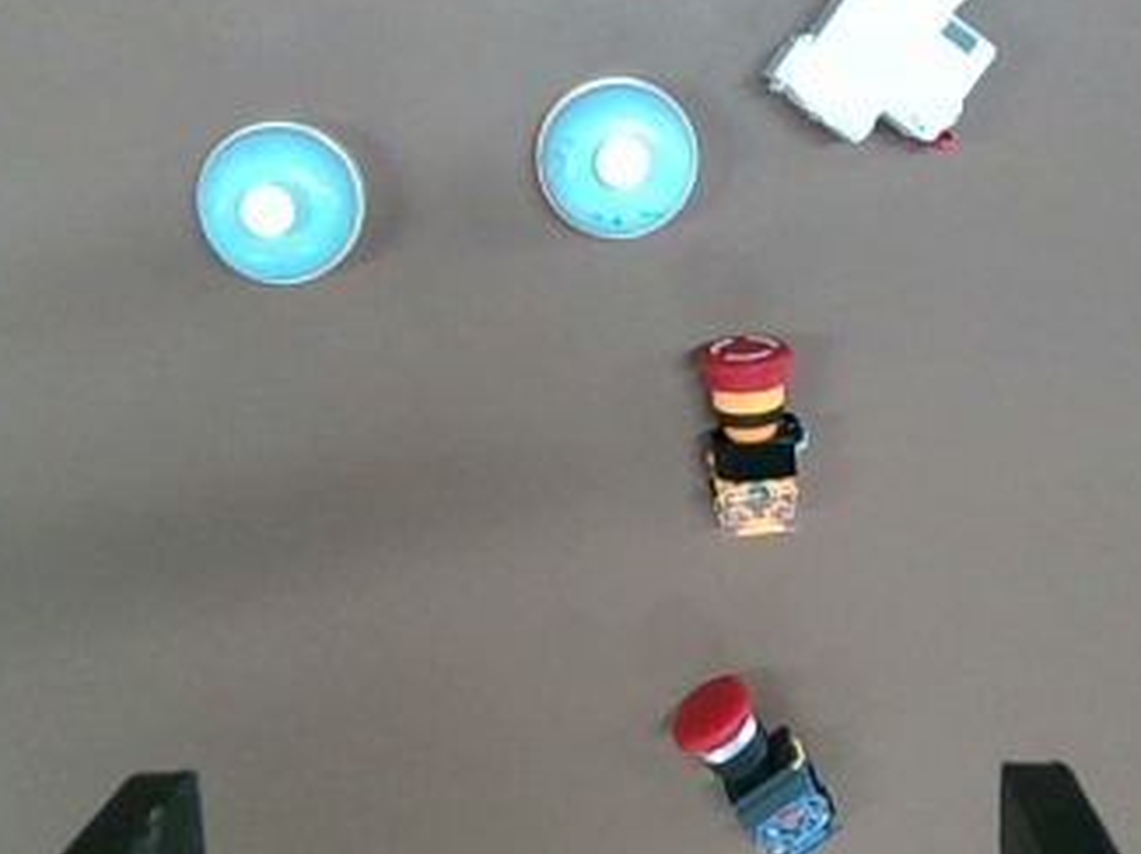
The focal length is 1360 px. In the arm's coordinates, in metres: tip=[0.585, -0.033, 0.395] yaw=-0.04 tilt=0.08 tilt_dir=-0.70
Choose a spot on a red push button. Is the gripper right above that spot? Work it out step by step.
Red push button: at (747, 764)
Spot straight below the gripper: (591, 285)
Error right in the image ≈ 0.060 m
Error up in the image ≈ -0.204 m
Image right, in the arm's axes = (cos(yaw), sin(yaw)) = (cos(-0.04), sin(-0.04)) = (0.999, -0.040)
Image up, in the arm's axes = (-sin(yaw), cos(yaw)) = (0.040, 0.999)
Move = error right · image right + error up · image up = 0.060 · (0.999, -0.040) + (-0.204) · (0.040, 0.999) = (0.052, -0.206) m
Goal = tip + move = (0.585, -0.033) + (0.052, -0.206) = (0.637, -0.239) m
Distance to move = √(0.052² + (-0.206)²) = 0.212 m
Lined up (within 0.02 m)? 0.212 ≥ 0.02, so no
